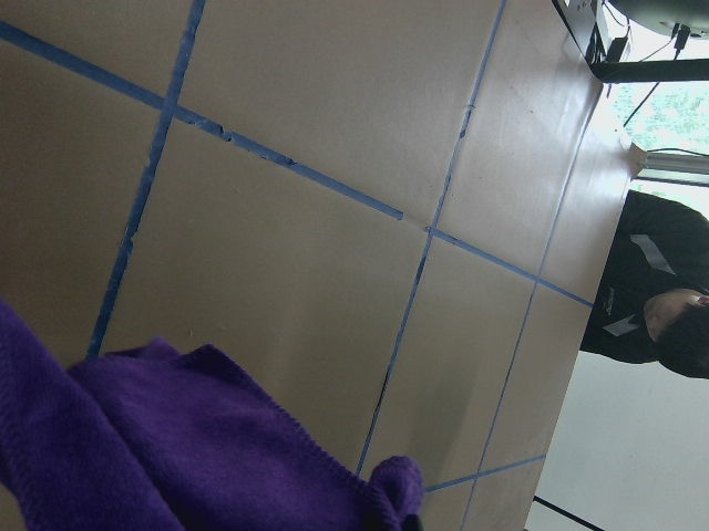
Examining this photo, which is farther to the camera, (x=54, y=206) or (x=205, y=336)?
(x=205, y=336)

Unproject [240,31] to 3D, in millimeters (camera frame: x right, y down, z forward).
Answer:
(-93, -193, 419)

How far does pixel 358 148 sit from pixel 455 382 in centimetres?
46.1

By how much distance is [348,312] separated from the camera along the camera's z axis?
1.967 feet

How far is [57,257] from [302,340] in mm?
264

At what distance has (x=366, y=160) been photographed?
1.849 feet

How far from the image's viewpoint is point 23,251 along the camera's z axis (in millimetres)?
339

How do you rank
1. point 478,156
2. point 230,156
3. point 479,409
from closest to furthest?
point 230,156, point 478,156, point 479,409

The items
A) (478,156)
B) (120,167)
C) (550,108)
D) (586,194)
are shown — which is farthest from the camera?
(586,194)

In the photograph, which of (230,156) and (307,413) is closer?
(230,156)

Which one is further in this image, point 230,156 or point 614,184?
point 614,184

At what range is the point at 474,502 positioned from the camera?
1.018m

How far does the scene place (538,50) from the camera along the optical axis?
795 millimetres

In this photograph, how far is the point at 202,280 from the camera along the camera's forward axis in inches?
17.49

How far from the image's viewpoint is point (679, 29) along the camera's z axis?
3.188ft

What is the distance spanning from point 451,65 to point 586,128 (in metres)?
0.505

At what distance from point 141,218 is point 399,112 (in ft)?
1.048

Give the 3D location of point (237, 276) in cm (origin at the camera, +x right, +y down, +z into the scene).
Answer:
(-10.7, 0.7, 47.1)

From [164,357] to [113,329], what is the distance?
0.316 ft

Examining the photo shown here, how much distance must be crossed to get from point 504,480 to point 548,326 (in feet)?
1.139

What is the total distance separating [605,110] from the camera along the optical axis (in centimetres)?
106.8

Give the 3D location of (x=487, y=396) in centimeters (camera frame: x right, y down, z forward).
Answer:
(24.6, 23.7, 95.4)

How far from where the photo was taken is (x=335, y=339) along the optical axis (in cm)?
59.4
